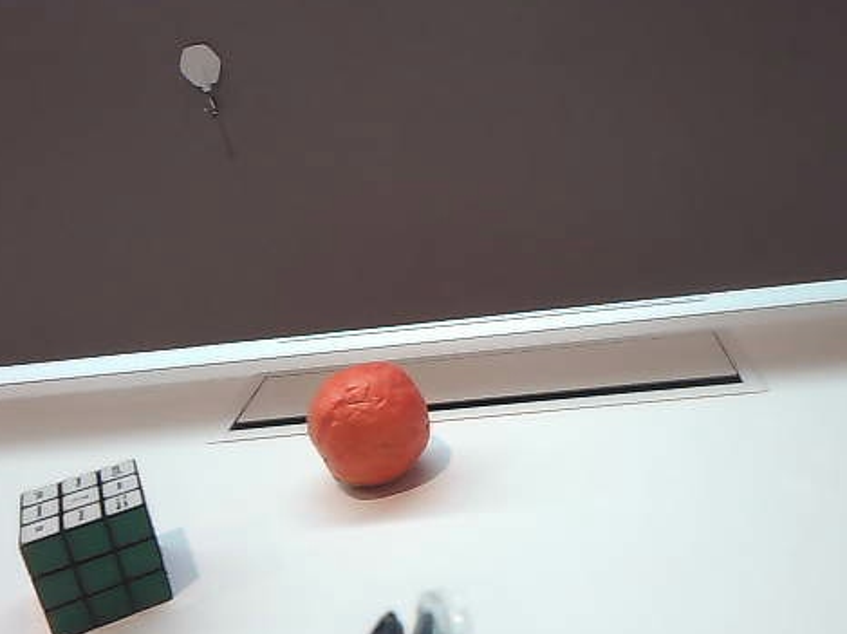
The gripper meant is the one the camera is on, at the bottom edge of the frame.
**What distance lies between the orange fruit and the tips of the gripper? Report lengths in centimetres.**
37.7

